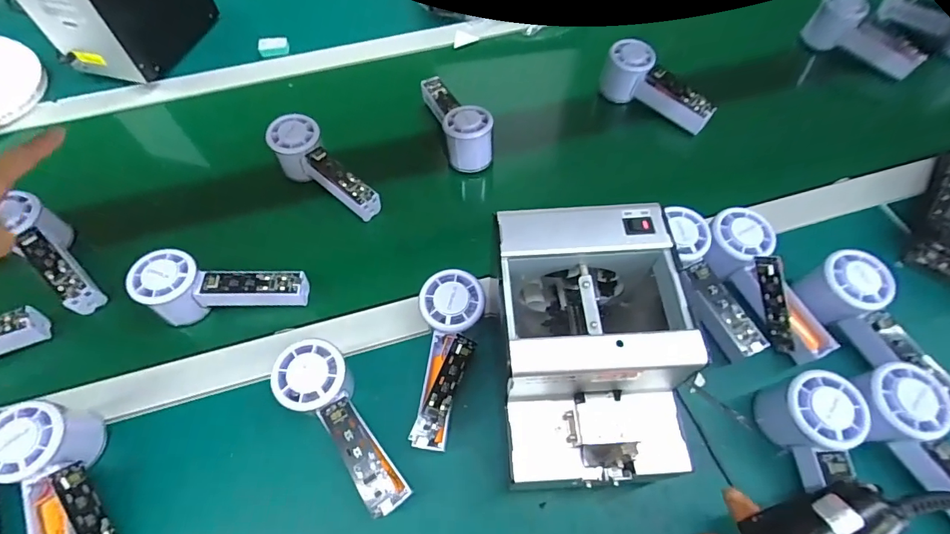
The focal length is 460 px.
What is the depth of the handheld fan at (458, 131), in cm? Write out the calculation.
Edges: (436, 76), (476, 173)
Physical span: about 13.0 cm
Span in the image = sqrt((476 - 436)^2 + (173 - 76)^2) = 105 px
Distance from the camera = focal length * physical span / span in the image = 460 * 13.0 / 105 = 57.0 cm
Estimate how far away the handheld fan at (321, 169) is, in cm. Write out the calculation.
Edges: (276, 118), (365, 222)
Physical span: about 15.8 cm
Span in the image = sqrt((365 - 276)^2 + (222 - 118)^2) = 137 px
Distance from the camera = focal length * physical span / span in the image = 460 * 15.8 / 137 = 53.1 cm
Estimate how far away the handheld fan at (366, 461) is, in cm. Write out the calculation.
Edges: (286, 348), (408, 497)
Physical span: about 15.7 cm
Span in the image = sqrt((408 - 286)^2 + (497 - 348)^2) = 193 px
Distance from the camera = focal length * physical span / span in the image = 460 * 15.7 / 193 = 37.4 cm
